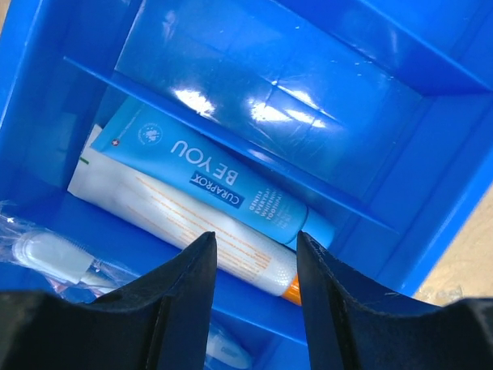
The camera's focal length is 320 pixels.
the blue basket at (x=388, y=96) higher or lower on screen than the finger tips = higher
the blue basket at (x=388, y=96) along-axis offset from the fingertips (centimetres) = 9.6
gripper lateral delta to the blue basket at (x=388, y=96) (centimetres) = 8.3 right
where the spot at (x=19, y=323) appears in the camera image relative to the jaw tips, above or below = below
